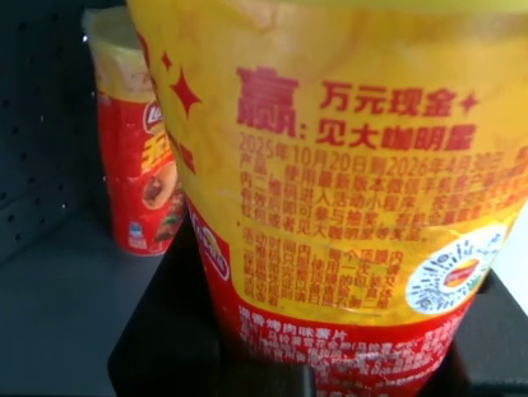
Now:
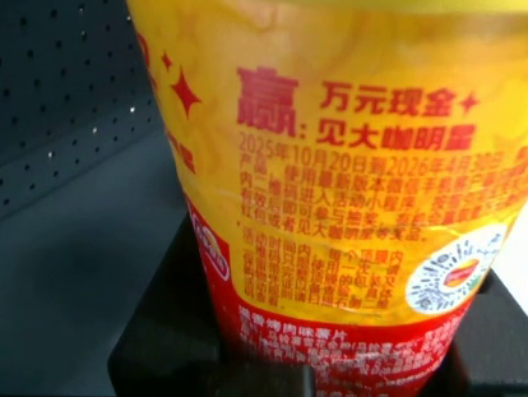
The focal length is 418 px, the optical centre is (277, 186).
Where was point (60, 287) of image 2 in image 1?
[74, 322]
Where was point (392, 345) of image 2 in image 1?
on the gripper
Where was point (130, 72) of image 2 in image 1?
hidden
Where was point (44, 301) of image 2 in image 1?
[58, 338]
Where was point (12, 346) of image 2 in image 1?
[28, 386]
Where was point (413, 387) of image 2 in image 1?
on the gripper
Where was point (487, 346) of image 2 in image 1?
on the gripper
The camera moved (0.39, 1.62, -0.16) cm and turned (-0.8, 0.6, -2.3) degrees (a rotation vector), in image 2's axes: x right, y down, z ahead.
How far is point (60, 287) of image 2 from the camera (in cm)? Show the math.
Match in image 1: (74, 322)
Lens distortion: small
With the camera's turn undone = (74, 322) rotated by (0.8, -0.6, 2.3) degrees = (64, 308)
Disparity in y = 308 - 287 = 21 px
Pixels from centre = 308 - 186 = 122 px
Depth = (focal length × move down - pixels from centre × move ahead) / disparity = (418 × 1.62 - 122 × (-0.16)) / 21 = (677.16 - (-19.52)) / 21 = 696.68 / 21 = 33.2 cm
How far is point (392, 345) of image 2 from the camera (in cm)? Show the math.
Match in image 1: it moves with the camera, so can't triangulate
Depth by eye ≈ 6.4 cm
